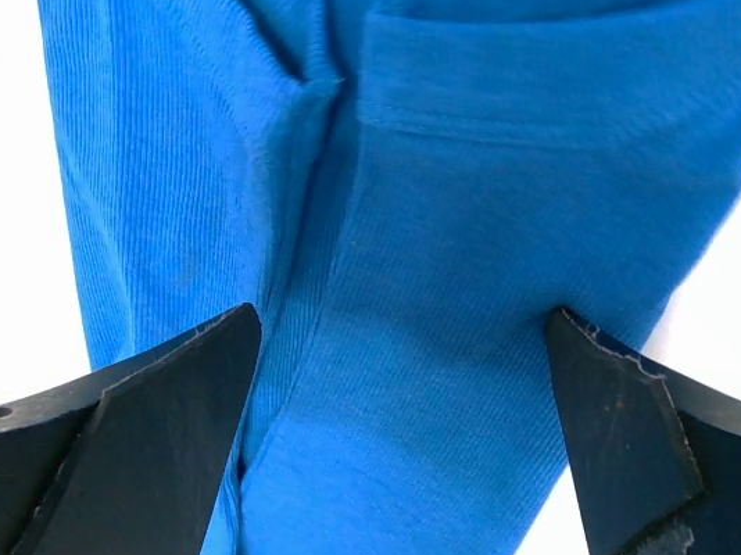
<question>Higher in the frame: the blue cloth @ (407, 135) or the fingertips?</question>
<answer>The blue cloth @ (407, 135)</answer>
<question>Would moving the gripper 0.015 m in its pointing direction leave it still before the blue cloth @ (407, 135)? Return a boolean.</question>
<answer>True</answer>
